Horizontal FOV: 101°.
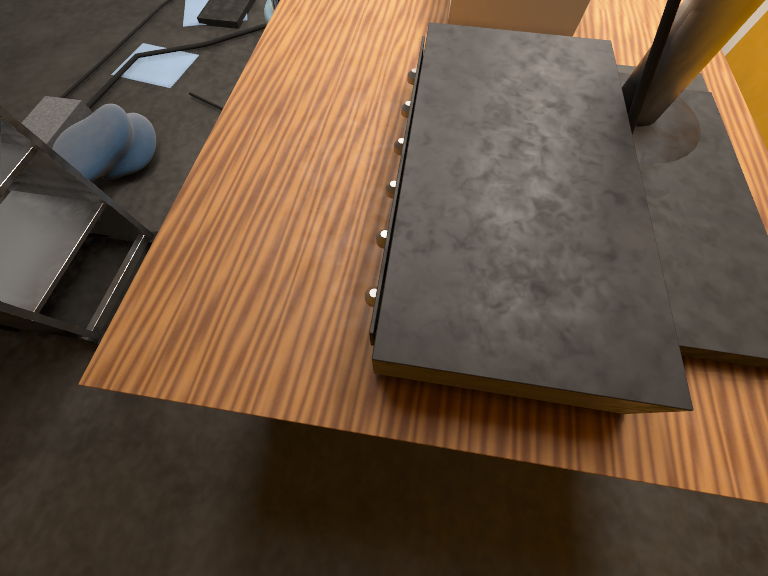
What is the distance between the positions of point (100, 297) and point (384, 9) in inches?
65.74

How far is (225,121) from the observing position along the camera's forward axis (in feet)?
2.675

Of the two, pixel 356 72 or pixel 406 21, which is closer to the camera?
pixel 356 72

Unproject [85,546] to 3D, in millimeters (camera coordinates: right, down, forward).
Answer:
(-1025, 888, 1079)

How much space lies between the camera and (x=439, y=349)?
45.1 centimetres

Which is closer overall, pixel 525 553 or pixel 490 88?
pixel 490 88

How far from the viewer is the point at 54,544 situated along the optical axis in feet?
3.545

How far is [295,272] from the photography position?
2.110 ft

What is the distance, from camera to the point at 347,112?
833 mm

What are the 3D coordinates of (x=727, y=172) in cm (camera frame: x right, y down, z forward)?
(76.1, -25.6, 69.6)

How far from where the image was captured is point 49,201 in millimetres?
1268

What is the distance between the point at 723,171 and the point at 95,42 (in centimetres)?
348.9

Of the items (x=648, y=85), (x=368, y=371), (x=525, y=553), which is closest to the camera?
(x=368, y=371)

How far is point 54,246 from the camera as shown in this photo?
46.66 inches

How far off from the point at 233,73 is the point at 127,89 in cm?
66.7

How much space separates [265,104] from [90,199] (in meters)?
0.961

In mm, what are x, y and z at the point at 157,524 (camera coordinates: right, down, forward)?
(-797, 832, 1106)

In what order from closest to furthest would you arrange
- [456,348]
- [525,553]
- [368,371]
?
[456,348] < [368,371] < [525,553]

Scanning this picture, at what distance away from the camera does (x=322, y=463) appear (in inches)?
46.67

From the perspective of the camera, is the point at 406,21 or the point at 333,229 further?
the point at 406,21

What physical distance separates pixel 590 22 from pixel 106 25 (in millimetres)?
3160

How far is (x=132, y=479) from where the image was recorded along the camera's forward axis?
1159 mm

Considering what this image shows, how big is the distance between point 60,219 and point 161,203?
0.470 meters
